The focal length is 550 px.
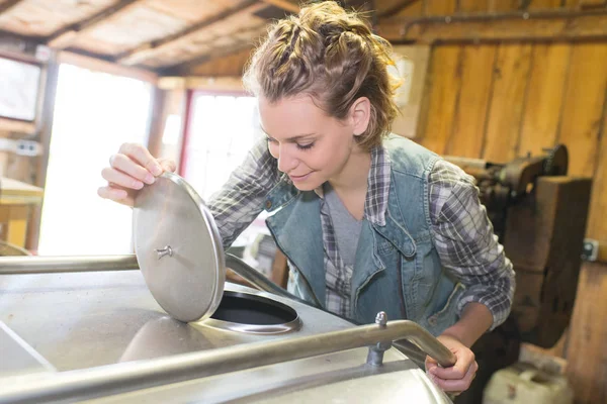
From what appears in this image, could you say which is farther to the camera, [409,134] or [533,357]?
[409,134]

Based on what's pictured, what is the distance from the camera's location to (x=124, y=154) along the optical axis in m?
0.92

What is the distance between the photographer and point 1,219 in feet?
9.66

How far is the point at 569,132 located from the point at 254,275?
2.60 metres

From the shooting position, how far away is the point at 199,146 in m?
5.33

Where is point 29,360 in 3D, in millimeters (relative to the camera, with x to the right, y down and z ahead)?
(-285, 165, 571)

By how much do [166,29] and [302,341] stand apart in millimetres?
4070

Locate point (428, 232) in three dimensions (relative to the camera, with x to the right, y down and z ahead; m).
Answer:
(0.27, 0.07, 1.18)

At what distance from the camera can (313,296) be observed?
1.33 m

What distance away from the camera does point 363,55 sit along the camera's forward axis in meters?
1.09

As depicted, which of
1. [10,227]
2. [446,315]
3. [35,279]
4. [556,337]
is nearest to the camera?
[35,279]

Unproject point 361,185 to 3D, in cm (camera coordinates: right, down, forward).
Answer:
(13, -4, 127)

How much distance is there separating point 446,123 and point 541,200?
1653 millimetres

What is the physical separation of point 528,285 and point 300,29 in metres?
1.42

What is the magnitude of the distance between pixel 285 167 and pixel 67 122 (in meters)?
5.13

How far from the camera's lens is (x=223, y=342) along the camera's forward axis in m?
0.76

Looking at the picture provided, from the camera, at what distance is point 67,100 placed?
5367 mm

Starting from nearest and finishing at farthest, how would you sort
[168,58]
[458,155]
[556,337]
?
[556,337] < [458,155] < [168,58]

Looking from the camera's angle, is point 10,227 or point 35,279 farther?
point 10,227

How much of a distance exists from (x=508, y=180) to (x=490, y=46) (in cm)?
176

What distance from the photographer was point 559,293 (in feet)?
7.11

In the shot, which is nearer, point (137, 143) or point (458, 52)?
point (137, 143)

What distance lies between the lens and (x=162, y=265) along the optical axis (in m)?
0.83
